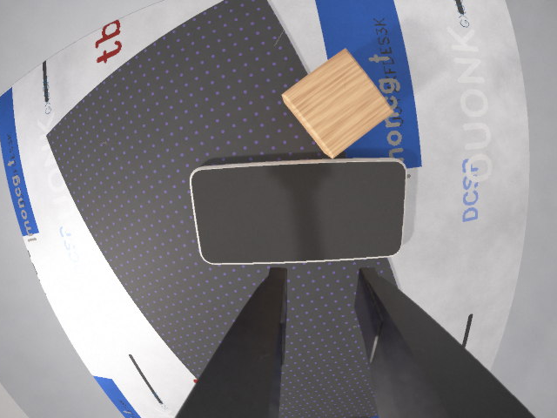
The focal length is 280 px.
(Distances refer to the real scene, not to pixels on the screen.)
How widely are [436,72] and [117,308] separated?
14.47 inches

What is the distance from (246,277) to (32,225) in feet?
0.83

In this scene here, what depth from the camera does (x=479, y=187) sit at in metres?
0.20

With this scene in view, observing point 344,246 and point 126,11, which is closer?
point 344,246

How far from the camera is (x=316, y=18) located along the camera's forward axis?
0.566ft

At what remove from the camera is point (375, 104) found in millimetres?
144

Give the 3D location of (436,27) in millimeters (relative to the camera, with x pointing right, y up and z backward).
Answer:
(124, 144, -166)

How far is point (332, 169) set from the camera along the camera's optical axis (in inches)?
7.58

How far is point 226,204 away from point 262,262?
5.3 cm

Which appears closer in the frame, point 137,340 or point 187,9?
point 187,9

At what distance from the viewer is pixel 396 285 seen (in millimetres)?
224

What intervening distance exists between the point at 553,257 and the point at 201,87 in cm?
201.9

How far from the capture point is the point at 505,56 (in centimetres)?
16.5

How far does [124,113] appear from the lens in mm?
196

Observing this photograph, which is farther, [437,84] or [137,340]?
[137,340]

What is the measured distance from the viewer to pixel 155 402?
0.29 metres

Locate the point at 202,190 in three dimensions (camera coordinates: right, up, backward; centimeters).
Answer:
(-5.6, 1.4, -20.1)

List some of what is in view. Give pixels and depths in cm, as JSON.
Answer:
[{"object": "cube", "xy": [337, 104], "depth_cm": 14.5}, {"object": "phone", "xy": [299, 210], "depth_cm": 20.2}]
